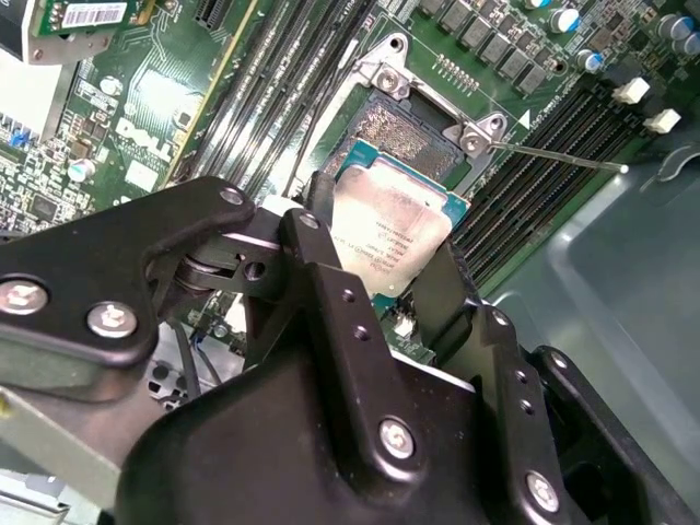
more remote of the socket at pixel (410,137) and the cpu at pixel (389,223) = socket
the socket at pixel (410,137) to the cpu at pixel (389,223) dist (cm) = 6
estimated depth of the spot at (454,482) (cm) = 7
est. distance the spot at (571,128) to the spot at (323,128) (cm) = 11
nearer item, the spot at (78,35) vs the spot at (516,171) = spot at (78,35)
